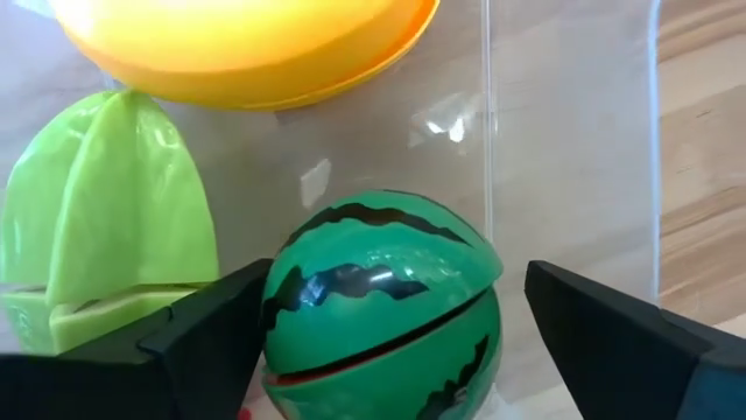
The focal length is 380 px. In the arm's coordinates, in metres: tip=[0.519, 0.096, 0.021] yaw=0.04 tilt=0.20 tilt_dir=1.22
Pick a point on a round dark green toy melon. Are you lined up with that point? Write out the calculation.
Round dark green toy melon: pixel (381, 309)
Spot straight below the gripper: (410, 279)
Error right in the image ~ -0.011 m
Error up in the image ~ 0.005 m (as if seen from straight overhead; perspective puts the point's pixel below the landing spot)
Image right, in the arm's axes = (cos(yaw), sin(yaw)) = (cos(0.04), sin(0.04)) = (0.999, 0.040)
Image up, in the arm's axes = (-sin(yaw), cos(yaw)) = (-0.040, 0.999)
Move = error right * image right + error up * image up = -0.011 * (0.999, 0.040) + 0.005 * (-0.040, 0.999) = (-0.011, 0.005) m
Target = tip + move = (0.519, 0.096) + (-0.011, 0.005) = (0.508, 0.101) m
Length of the move = sqrt((-0.011)**2 + 0.005**2) = 0.012 m
Lined up (within 0.02 m)? 0.012 < 0.02, so yes
